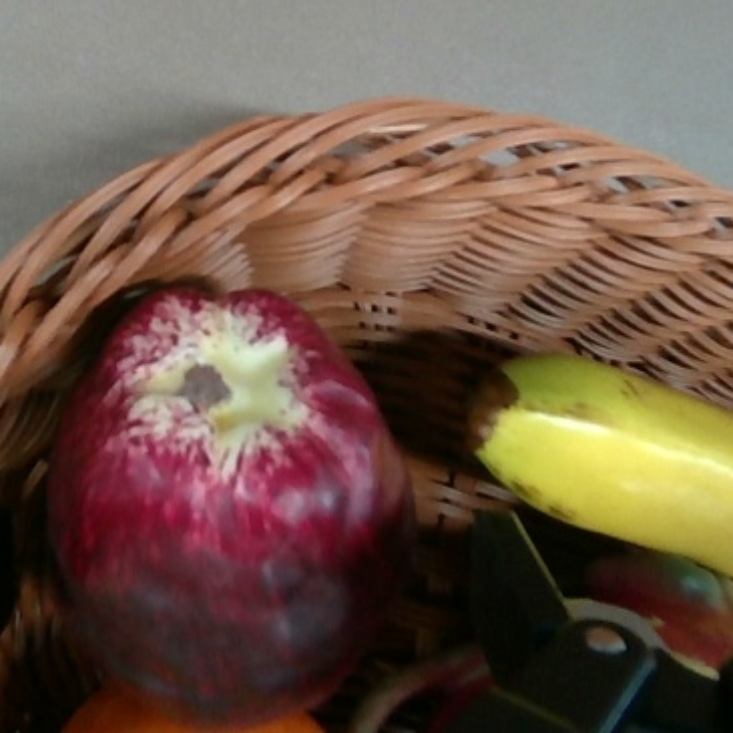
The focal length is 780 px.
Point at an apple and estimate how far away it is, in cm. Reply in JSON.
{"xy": [233, 507], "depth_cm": 11.3}
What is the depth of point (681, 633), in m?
0.154
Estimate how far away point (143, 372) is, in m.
0.118
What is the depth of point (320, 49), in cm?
19.9
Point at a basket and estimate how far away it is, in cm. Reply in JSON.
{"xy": [448, 235], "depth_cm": 15.5}
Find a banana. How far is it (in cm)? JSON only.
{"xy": [609, 450], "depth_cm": 15.1}
